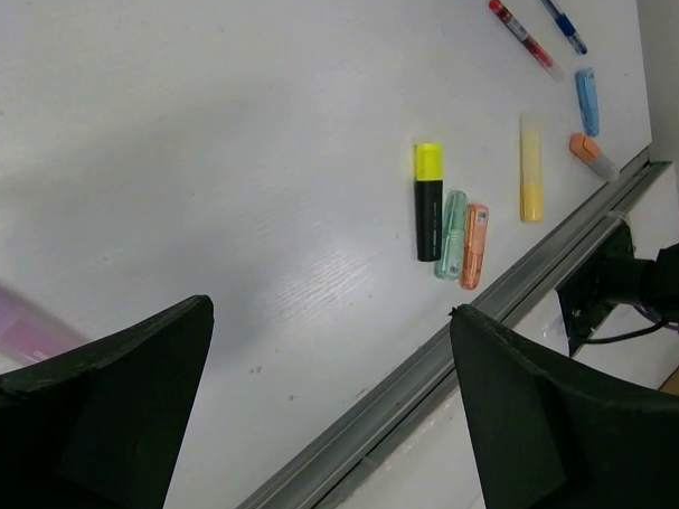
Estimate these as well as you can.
Between the red pen at (520, 33) and the yellow-capped highlighter at (428, 200), the one that comes first in depth is the yellow-capped highlighter.
Given the spot at pixel (177, 472) and the spot at pixel (427, 460), the farther one from the lens is the spot at pixel (427, 460).
Comparing how far the spot at pixel (213, 229) and the spot at pixel (456, 492) are from the camera, the farther is the spot at pixel (456, 492).
The range from the camera to the spot at pixel (245, 13) is 29 cm.
The estimated depth of the spot at pixel (189, 76) from the camera is 28 cm.
The estimated depth of the spot at pixel (615, 36) from the camera is 59 cm.
As the crow flies, the spot at pixel (456, 492) to the red pen at (520, 33) is 49 cm.
